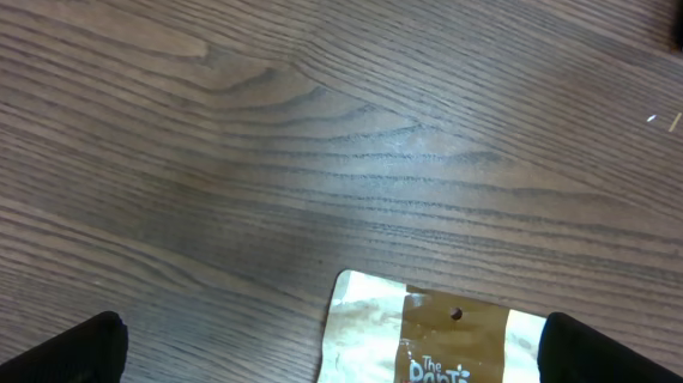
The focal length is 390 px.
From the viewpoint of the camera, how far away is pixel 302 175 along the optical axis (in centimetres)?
23.7

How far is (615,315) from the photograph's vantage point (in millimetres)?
266

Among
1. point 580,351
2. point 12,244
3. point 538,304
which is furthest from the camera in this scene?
point 538,304

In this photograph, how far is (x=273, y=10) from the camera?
0.756 feet

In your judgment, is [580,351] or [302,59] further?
[302,59]

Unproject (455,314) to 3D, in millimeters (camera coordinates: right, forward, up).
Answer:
(73, 250, -79)

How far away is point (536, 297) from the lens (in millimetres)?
259

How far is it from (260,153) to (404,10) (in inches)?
4.87

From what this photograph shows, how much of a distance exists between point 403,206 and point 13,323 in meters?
0.245

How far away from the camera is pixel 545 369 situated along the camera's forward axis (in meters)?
0.085

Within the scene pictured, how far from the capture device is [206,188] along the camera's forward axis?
231mm

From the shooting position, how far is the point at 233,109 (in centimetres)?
23.0

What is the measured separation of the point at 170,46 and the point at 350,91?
109 millimetres

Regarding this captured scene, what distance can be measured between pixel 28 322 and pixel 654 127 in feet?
1.357

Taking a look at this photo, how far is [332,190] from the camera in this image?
0.239 metres

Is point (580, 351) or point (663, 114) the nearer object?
point (580, 351)

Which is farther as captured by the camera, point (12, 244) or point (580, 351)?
point (12, 244)

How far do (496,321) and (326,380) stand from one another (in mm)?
116

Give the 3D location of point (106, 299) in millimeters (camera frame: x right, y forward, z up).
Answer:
(-142, 227, -65)

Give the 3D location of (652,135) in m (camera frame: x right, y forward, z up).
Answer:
(0.205, 0.261, 0.037)

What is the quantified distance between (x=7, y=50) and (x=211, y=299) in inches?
7.29

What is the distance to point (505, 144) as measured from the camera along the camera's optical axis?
25.1cm

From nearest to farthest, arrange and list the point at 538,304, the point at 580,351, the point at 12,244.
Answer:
the point at 580,351 < the point at 12,244 < the point at 538,304
